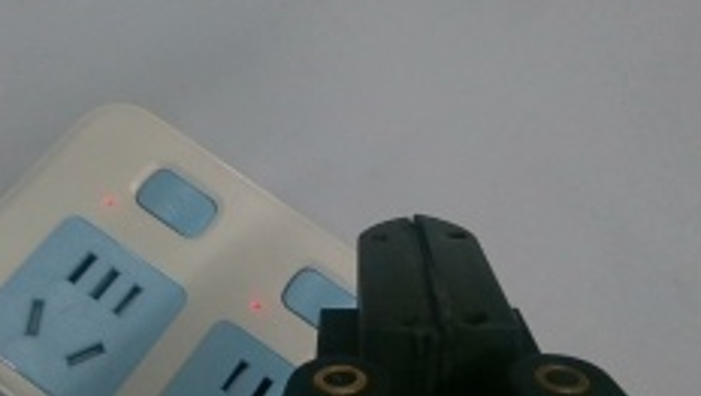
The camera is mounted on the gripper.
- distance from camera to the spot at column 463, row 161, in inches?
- About 8.2 in.
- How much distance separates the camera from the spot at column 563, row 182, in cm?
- Close to 21.1 cm.
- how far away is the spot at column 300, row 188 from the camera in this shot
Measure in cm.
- Around 19.6 cm.
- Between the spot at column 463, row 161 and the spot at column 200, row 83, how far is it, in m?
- Just about 0.085 m.
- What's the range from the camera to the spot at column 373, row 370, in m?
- Maybe 0.070 m.
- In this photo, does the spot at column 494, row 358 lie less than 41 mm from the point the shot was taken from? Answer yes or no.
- no
